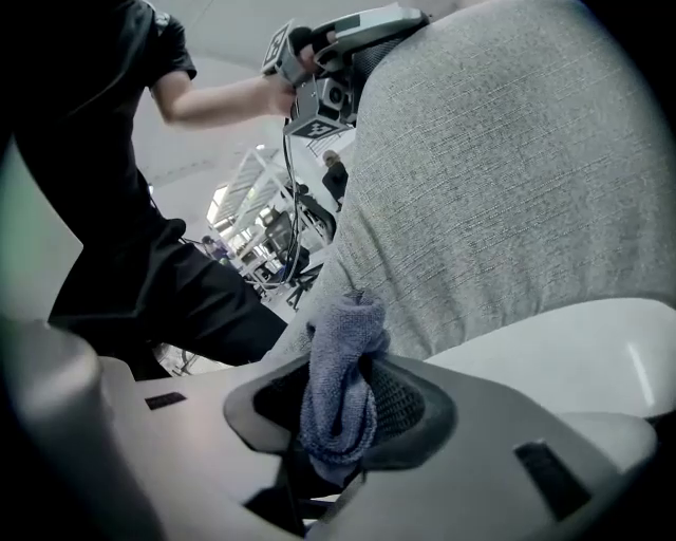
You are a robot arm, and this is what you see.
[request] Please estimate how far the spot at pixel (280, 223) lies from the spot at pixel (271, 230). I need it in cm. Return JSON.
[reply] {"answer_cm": 21.3}
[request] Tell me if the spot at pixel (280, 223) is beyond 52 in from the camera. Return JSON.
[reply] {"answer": true}
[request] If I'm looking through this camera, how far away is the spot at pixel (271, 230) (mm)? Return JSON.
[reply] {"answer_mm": 2005}
